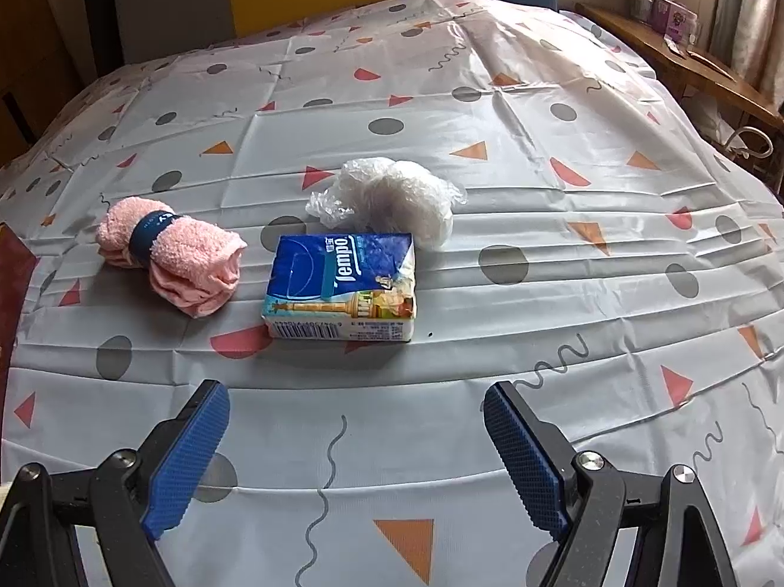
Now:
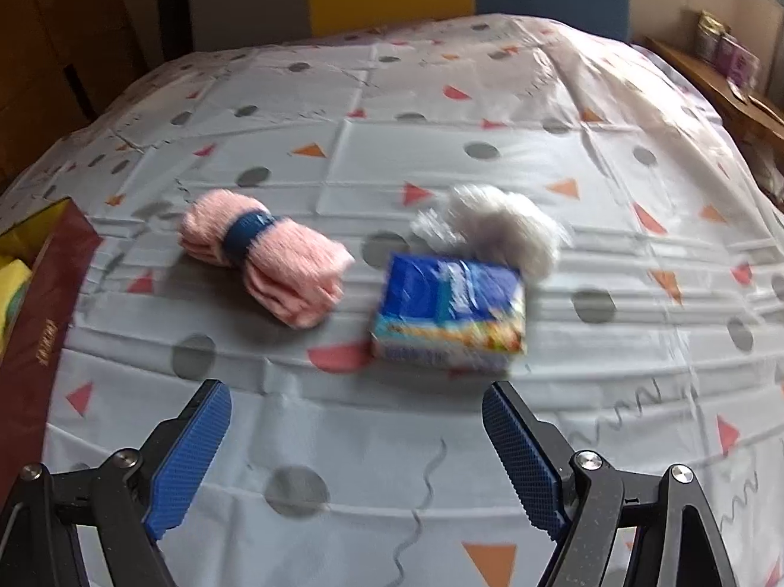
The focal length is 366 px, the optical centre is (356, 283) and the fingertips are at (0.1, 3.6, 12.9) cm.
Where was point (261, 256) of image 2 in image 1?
[160, 254]
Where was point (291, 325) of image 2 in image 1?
[193, 316]
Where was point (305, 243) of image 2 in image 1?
[198, 236]
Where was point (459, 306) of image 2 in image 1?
[344, 278]
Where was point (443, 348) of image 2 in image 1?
[331, 322]
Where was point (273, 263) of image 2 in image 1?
[170, 259]
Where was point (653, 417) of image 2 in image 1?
[581, 373]
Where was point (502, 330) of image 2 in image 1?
[390, 297]
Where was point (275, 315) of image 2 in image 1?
[179, 308]
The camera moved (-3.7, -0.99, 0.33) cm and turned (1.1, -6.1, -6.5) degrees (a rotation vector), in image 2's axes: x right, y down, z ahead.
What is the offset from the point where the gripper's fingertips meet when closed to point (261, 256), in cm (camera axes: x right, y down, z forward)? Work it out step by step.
Same point in image 1: (160, 254)
Lens distortion: too large to triangulate
Depth ~ 19.4 cm
Right of the camera ~ -5.2 cm
Down from the camera ~ -1.4 cm
Offset = (right, down, depth) - fingertips = (-5.2, -1.4, 19.4) - (0.1, 3.6, 12.9) = (-5.3, -5.0, 6.5) cm
If I closed now, would that point be between the fingertips? no
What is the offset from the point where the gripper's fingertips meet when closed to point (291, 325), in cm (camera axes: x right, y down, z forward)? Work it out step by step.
Same point in image 1: (193, 316)
Lens distortion: too large to triangulate
Depth ~ 20.0 cm
Right of the camera = (x - centre x) * depth / focal length = (291 - 356) * 20.0 / 366 = -3.6 cm
Down from the camera = (y - centre y) * depth / focal length = (325 - 283) * 20.0 / 366 = 2.3 cm
Offset = (right, down, depth) - fingertips = (-3.6, 2.3, 20.0) - (0.1, 3.6, 12.9) = (-3.7, -1.3, 7.1) cm
If I closed now, would that point be between the fingertips? no
